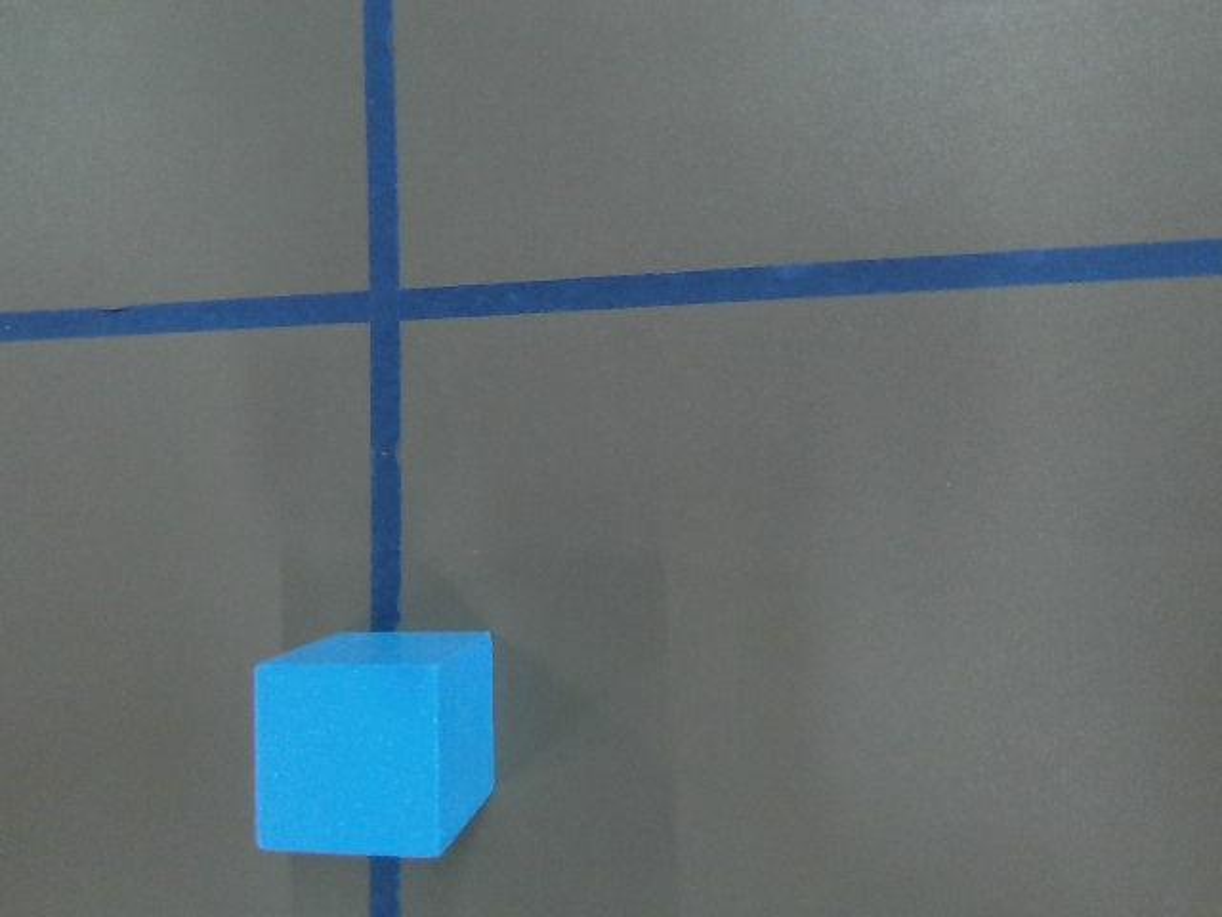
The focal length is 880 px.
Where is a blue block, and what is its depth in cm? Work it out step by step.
Position in the image: (371, 721)
Edge pixels: (256, 745), (491, 745)
Size in the image = 491 - 256 = 235 px
Physical size ~ 6.5 cm
Depth = focal length * physical size / size in the image = 880 * 6.5 / 235 = 24.3 cm
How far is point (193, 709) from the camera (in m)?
0.28
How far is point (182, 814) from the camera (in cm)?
28.5
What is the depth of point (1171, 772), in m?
0.24
